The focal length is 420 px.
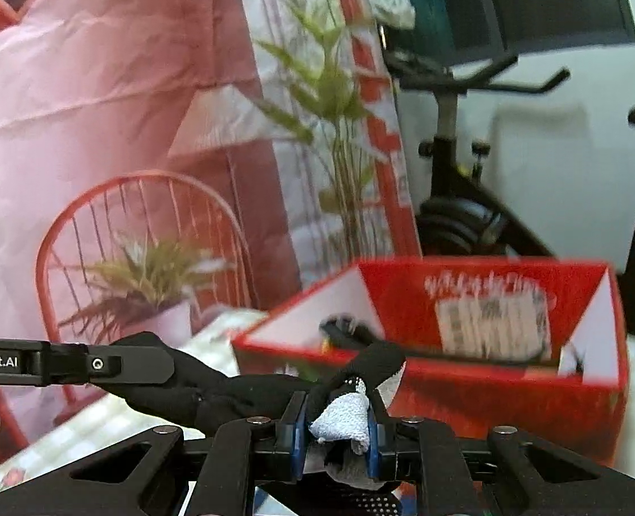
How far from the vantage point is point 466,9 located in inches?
52.52

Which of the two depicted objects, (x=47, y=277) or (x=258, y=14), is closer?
(x=47, y=277)

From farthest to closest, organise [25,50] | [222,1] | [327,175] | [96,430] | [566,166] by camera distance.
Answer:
[566,166], [327,175], [222,1], [25,50], [96,430]

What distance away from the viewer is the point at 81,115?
61.2 centimetres

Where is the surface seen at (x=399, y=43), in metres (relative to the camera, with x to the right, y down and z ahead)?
(0.308, -0.846, 1.499)

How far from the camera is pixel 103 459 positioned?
7.3 cm

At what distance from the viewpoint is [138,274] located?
2.305 ft

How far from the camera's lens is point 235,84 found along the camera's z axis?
79.2 centimetres

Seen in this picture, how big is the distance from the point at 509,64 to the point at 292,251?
601 millimetres

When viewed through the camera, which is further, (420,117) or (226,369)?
(420,117)

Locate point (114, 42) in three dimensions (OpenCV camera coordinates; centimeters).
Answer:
(-36.2, -39.2, 62.9)

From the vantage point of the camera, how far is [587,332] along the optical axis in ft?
1.090

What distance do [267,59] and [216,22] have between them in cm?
13.9

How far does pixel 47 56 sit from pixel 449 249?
108.5cm

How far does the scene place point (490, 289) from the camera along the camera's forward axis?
1.431 feet

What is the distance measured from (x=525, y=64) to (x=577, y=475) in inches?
53.58

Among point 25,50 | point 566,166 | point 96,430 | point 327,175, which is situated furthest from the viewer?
point 566,166

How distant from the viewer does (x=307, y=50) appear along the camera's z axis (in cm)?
89.1

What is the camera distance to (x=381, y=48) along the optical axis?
40.77 inches

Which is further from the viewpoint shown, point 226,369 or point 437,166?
point 437,166

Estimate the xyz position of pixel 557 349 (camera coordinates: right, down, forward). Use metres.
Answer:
(0.260, 0.094, 0.403)

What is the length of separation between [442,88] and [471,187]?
1.084 feet

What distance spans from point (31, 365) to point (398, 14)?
161.8 cm
